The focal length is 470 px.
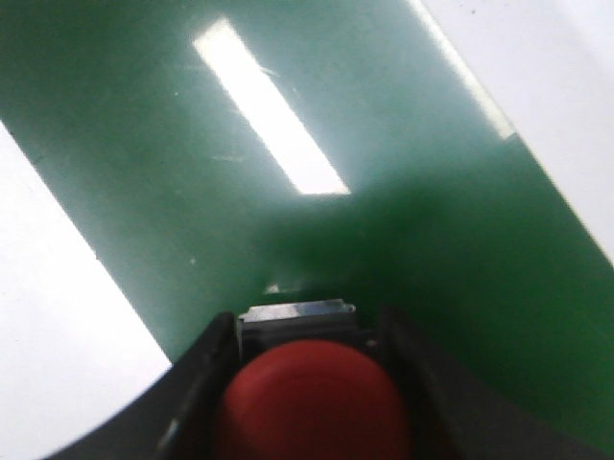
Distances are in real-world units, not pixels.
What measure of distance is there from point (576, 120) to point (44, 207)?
0.911ft

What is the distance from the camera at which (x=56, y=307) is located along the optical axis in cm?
25.6

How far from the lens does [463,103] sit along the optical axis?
0.164 metres

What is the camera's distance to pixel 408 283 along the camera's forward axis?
16.7cm

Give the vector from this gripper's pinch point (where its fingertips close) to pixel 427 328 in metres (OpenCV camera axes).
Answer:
(0.040, 0.007, 0.050)

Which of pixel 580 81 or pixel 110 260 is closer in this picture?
pixel 110 260

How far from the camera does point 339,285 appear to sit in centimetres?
16.9

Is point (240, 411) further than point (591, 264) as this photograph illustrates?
No

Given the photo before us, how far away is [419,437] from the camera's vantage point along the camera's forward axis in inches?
3.26

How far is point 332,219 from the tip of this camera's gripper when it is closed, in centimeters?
6.2

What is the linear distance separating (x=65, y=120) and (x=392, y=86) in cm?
12.3

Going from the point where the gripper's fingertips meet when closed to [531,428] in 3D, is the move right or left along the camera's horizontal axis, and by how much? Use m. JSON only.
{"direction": "right", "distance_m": 0.028}

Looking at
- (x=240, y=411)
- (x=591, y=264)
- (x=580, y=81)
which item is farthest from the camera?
(x=580, y=81)

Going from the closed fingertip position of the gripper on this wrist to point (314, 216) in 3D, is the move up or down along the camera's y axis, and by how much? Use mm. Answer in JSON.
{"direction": "up", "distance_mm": 33}

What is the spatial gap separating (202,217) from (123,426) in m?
0.109

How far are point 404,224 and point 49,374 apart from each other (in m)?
0.210

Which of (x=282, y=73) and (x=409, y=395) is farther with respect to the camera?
(x=282, y=73)

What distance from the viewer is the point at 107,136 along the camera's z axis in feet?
0.586

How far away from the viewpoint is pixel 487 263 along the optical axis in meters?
0.164

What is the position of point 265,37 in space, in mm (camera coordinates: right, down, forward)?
(-14, -66, 172)

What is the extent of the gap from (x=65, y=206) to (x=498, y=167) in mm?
157

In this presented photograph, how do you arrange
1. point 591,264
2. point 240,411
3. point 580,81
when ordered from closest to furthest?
point 240,411, point 591,264, point 580,81

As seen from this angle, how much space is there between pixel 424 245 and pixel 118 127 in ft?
0.396

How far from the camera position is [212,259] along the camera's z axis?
17.3 centimetres

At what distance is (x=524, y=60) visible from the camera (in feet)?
0.766

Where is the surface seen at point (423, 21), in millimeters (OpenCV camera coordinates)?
(42, -69, 165)

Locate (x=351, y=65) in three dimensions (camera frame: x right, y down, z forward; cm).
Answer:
(1.7, -5.5, 16.9)
